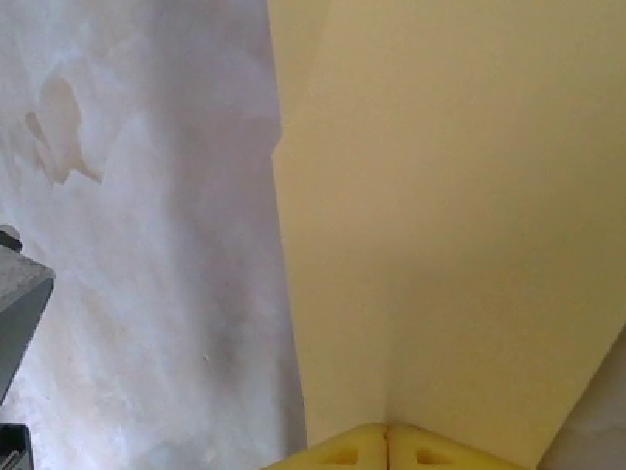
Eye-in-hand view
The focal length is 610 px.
The spot at (126, 374) has a depth from the camera of 6.9 inches.
The camera is separated from the spot at (561, 394) by 2.7 inches.
The distance from the camera to the spot at (428, 202) is 2.9 inches.
Weighing the spot at (16, 224) against the spot at (541, 127) for camera distance, the nearer is the spot at (541, 127).
Looking at the spot at (85, 19) and the spot at (592, 410), the one further back is the spot at (85, 19).
